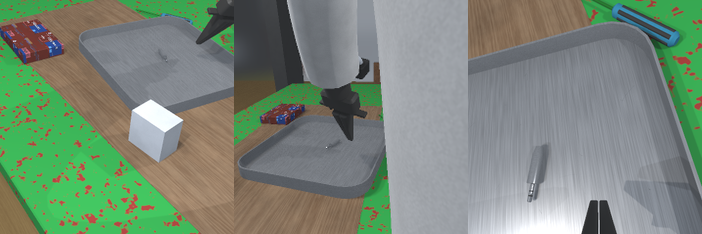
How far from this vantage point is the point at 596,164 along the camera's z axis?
17.0cm

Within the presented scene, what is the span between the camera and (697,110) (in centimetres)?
17.1

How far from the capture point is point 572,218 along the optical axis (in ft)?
0.523

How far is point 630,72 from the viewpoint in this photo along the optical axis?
19.4cm

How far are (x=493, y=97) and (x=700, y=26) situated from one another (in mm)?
218

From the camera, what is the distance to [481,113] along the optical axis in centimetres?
21.7

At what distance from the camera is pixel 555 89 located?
0.677 feet

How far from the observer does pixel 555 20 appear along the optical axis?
0.808ft

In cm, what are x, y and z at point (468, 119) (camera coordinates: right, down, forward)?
(-11.8, 0.2, 21.7)

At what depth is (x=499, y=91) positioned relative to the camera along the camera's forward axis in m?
0.222

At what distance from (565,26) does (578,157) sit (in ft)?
0.497

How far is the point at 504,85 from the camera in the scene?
223mm

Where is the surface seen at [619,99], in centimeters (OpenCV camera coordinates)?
(3.1, -1.6, 18.7)

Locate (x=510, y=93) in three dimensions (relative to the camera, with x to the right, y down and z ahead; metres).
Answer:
(-0.076, -0.024, 0.217)

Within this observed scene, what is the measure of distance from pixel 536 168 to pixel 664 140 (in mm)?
105
